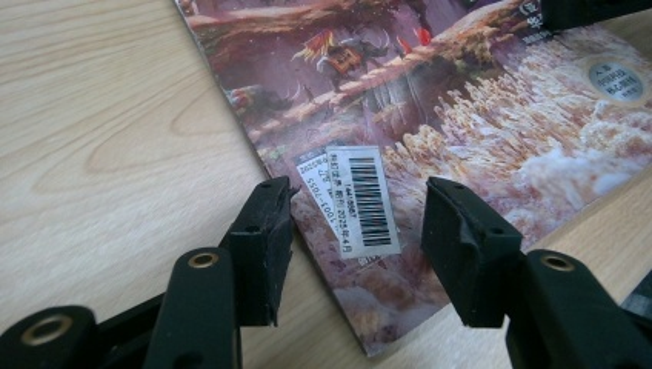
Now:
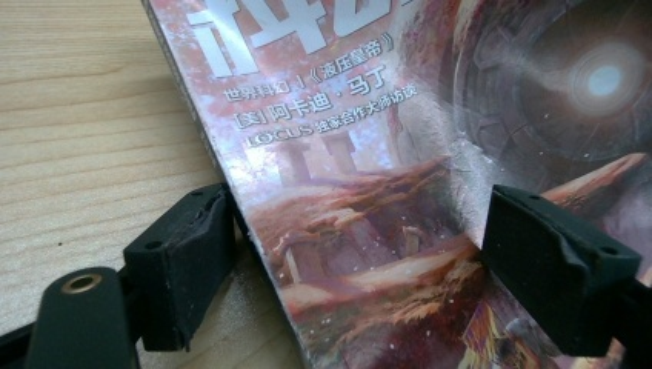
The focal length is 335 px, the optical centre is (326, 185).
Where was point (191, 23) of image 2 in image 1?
out of view
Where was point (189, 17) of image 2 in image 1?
out of view
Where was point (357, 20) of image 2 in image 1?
out of view
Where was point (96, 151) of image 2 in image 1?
out of view
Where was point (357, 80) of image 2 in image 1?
out of view
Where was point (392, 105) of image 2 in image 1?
out of view
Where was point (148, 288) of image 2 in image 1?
on the gripper
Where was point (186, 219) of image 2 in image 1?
on the gripper
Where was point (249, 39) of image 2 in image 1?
out of view
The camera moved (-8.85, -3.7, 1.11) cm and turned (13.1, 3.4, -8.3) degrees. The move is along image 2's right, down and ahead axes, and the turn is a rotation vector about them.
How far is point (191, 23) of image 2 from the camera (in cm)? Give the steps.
Same point in image 1: out of view, so can't triangulate
Depth ~ 9.5 cm
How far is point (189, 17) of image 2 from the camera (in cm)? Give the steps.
Same point in image 1: out of view, so can't triangulate
Depth ~ 9.6 cm
